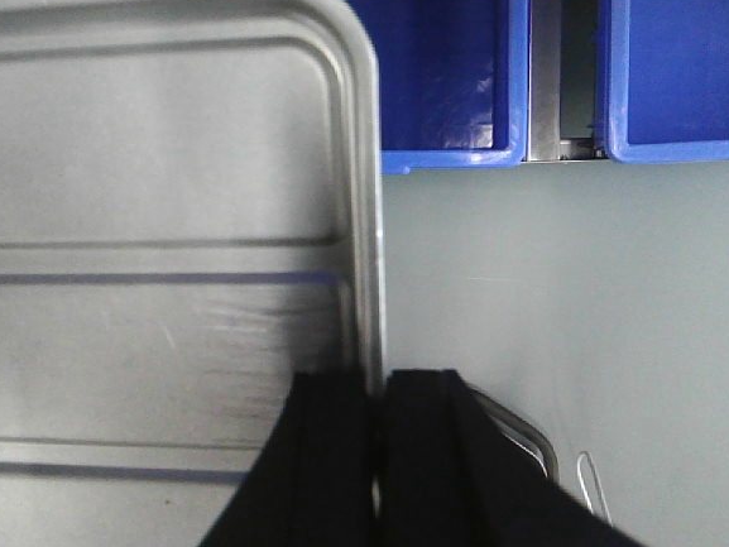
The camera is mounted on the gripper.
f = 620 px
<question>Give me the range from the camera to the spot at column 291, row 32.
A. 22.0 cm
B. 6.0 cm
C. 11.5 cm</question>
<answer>C</answer>
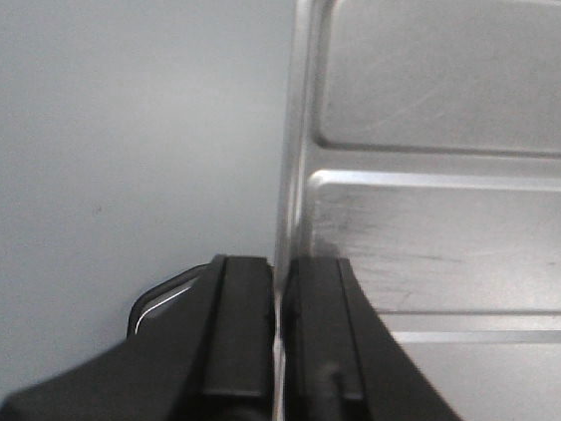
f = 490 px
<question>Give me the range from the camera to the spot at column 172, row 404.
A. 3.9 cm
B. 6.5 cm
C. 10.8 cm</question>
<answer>B</answer>
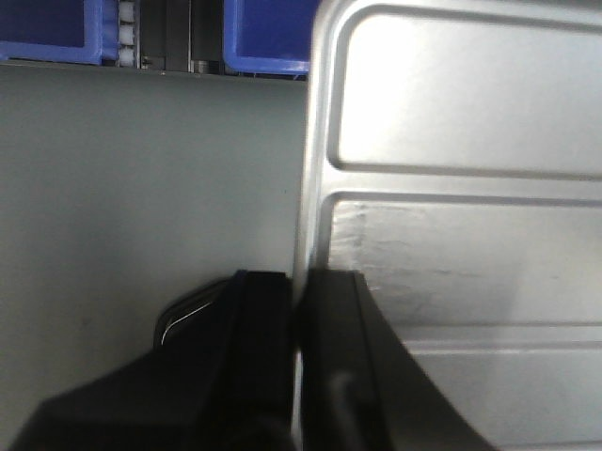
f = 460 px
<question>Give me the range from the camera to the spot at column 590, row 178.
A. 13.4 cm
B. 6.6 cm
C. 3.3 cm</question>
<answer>A</answer>
